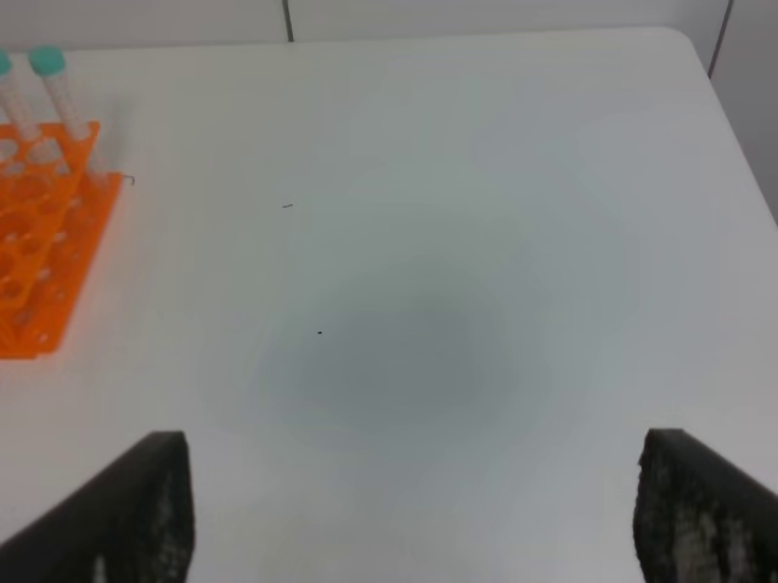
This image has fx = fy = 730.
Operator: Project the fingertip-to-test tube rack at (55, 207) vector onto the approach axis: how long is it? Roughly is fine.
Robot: 37 centimetres
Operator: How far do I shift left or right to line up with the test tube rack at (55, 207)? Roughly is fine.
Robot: left by 22 centimetres
